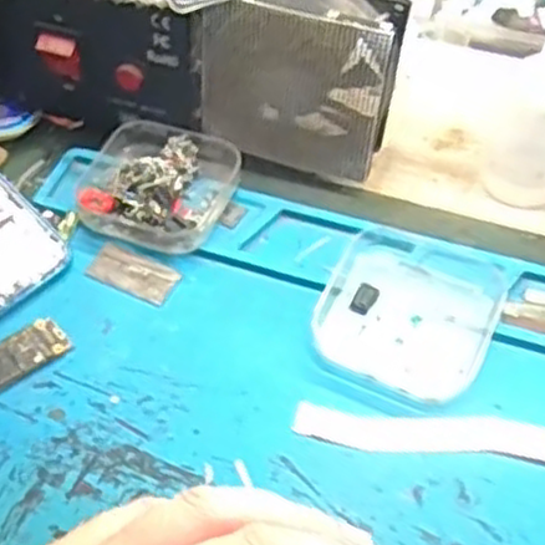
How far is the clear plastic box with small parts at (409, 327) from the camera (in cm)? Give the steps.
Edge pixels: (323, 289), (489, 348)
Physical size ≈ 6.9 cm
Size in the image = √((489 − 323)² + (348 − 289)²) = 176 px
Focal length ≈ 890 px
Distance from the camera = focal length × physical size ÷ size in the image = 890 × 6.9 ÷ 176 = 34.9 cm
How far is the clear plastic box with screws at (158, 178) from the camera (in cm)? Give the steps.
Edge pixels: (90, 165), (227, 206)
Physical size ≈ 6.5 cm
Size in the image = √((227 − 90)² + (206 − 165)²) = 143 px
Distance from the camera = focal length × physical size ÷ size in the image = 890 × 6.5 ÷ 143 = 40.5 cm
